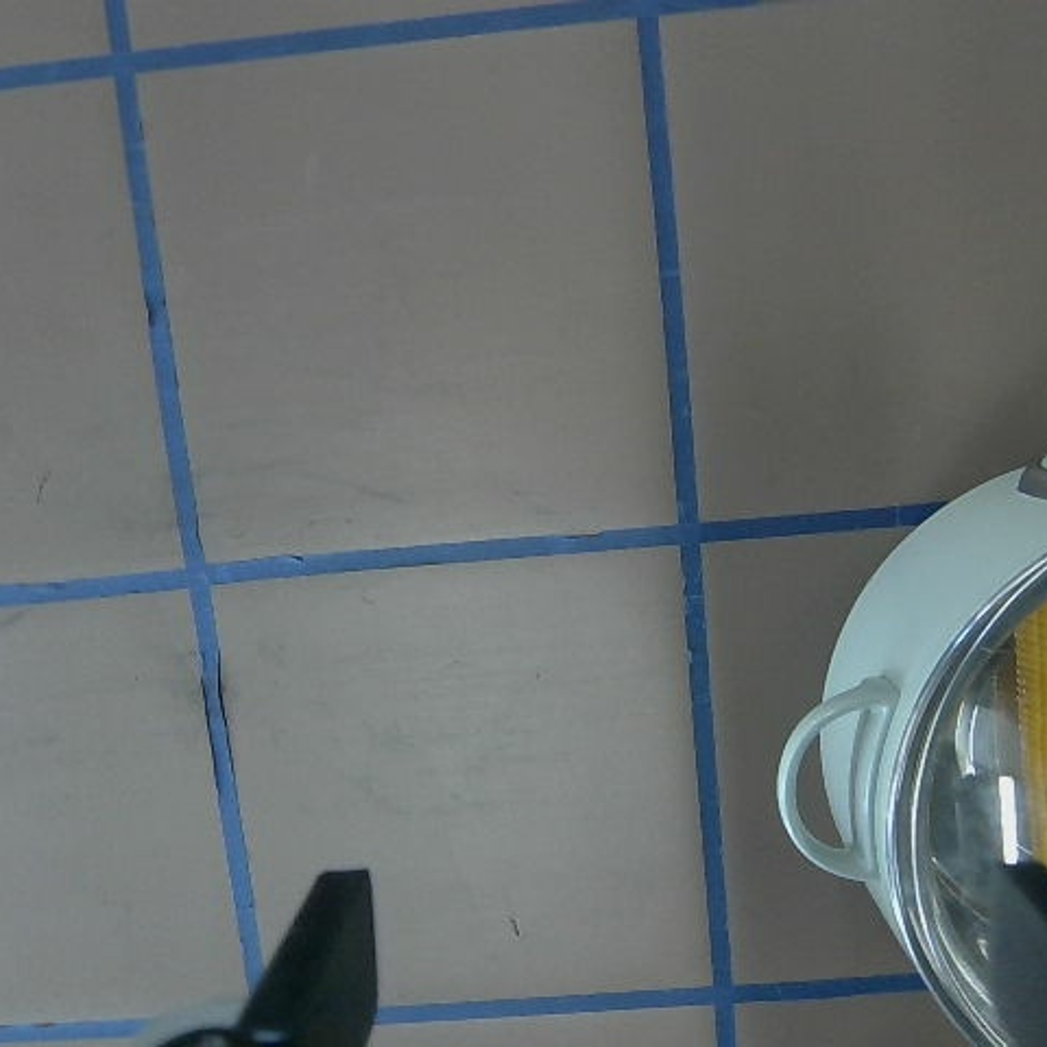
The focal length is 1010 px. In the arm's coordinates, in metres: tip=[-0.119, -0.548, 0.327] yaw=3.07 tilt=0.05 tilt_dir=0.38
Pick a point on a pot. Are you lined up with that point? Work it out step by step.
Pot: pixel (917, 590)
Spot straight below the gripper: (654, 558)
Error right in the picture ~ 0.102 m
Error up in the picture ~ 0.001 m
Picture right, in the arm's axes = (cos(yaw), sin(yaw)) = (cos(3.07), sin(3.07)) = (-0.997, 0.072)
Picture up, in the arm's axes = (-sin(yaw), cos(yaw)) = (-0.072, -0.997)
Move = error right * picture right + error up * picture up = 0.102 * (-0.997, 0.072) + 0.001 * (-0.072, -0.997) = (-0.102, 0.006) m
Target = tip + move = (-0.119, -0.548) + (-0.102, 0.006) = (-0.221, -0.542) m
Distance to move = sqrt((-0.102)**2 + 0.006**2) = 0.102 m
Lined up (within 0.02 m)? 0.102 >= 0.02, so no
